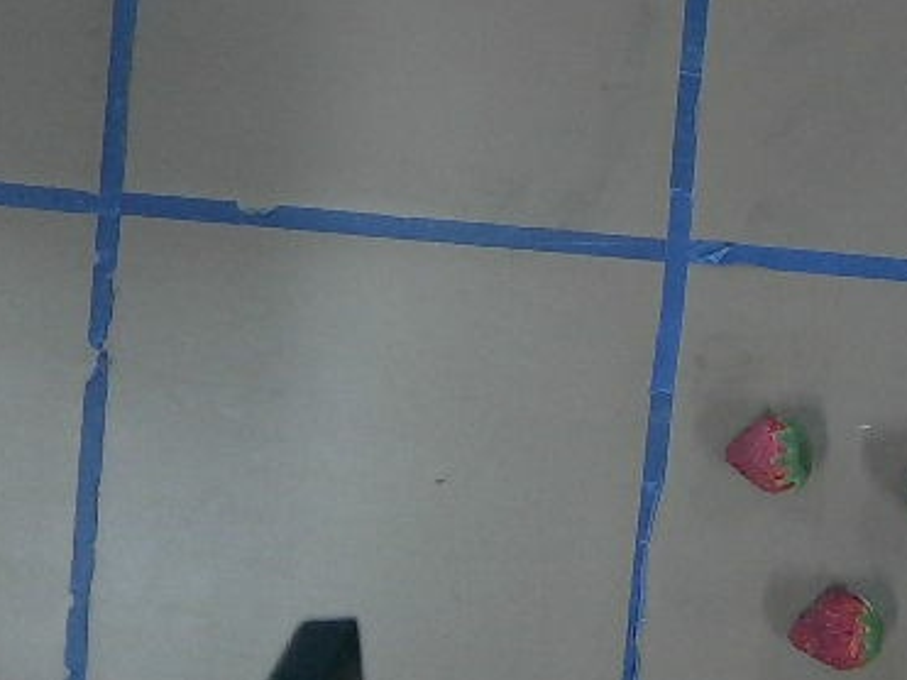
how far do the fingers have to go forward to get to the strawberry at (771, 453)
a) 10.4cm b) 30.1cm c) 6.1cm d) 17.7cm
=> b
The strawberry at (771, 453): left or right of the hand?
a) right b) left
=> a
